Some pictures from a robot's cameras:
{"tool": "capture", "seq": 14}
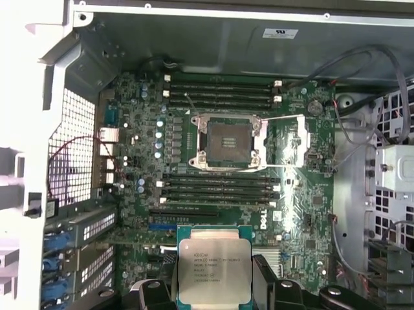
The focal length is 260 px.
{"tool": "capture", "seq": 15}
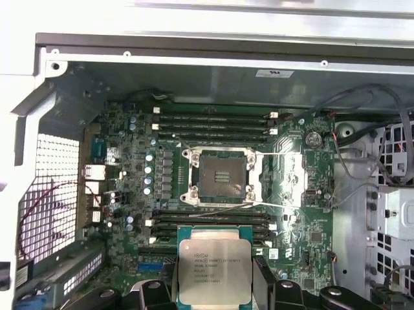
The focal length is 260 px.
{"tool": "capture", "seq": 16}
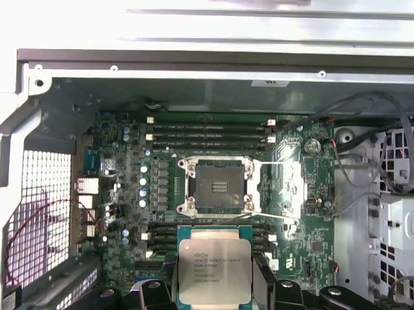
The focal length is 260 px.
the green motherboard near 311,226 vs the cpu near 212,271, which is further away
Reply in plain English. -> That would be the green motherboard.
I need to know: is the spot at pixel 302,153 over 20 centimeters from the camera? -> Yes.
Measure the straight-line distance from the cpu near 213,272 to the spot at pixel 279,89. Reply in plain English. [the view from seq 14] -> My estimate is 25.3 centimeters.
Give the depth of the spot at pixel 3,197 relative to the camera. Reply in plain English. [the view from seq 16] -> The spot at pixel 3,197 sits about 17.6 centimeters away.
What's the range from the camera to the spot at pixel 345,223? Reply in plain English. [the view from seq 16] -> Looks like 33.1 centimeters.
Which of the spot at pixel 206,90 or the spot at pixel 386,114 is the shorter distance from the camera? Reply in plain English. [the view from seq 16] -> That's the spot at pixel 206,90.
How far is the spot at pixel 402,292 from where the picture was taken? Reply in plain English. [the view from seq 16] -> Depth: 28.5 centimeters.
